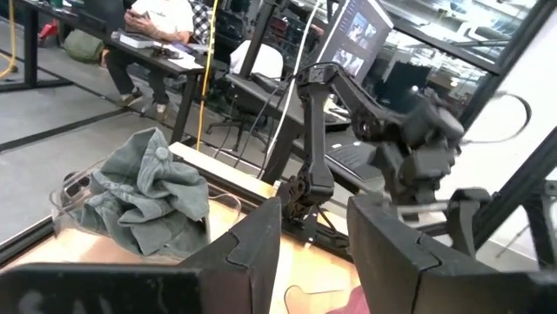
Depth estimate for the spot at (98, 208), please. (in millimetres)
Somewhere near 344 millimetres.
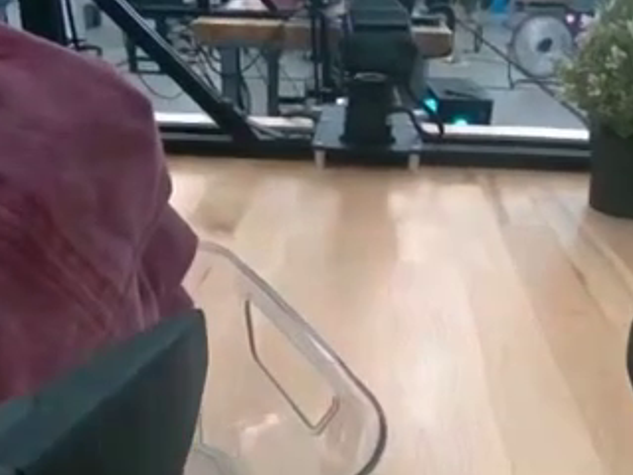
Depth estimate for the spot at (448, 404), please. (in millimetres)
Somewhere near 376 millimetres.
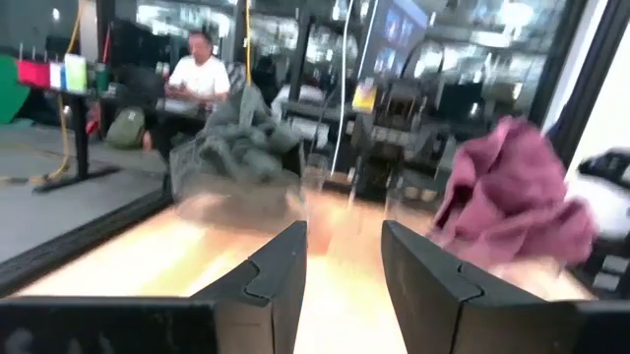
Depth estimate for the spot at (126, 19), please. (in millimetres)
Somewhere near 3706 millimetres.
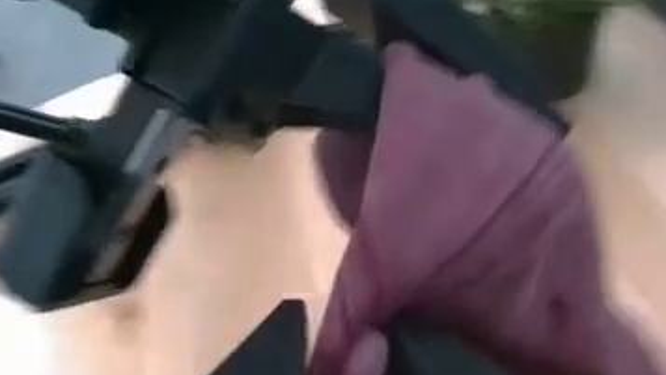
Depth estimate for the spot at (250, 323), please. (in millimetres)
Somewhere near 441 millimetres.
